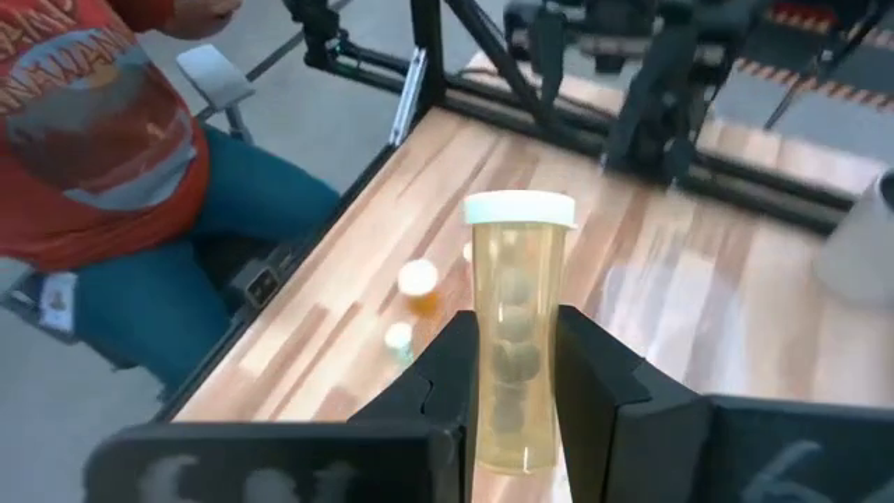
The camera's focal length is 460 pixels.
Q: If a depth map placed the pale yellow bottle near x=520, y=218 at the distance where the white cap near x=416, y=277 really is, would the mapped distance for the pale yellow bottle near x=520, y=218 be too low or too high?
A: too high
Q: If a torch held at the camera lights two identical objects, which ends up lit more weakly, the pale yellow bottle near x=520, y=218 or the white cap near x=416, y=277?
A: the white cap
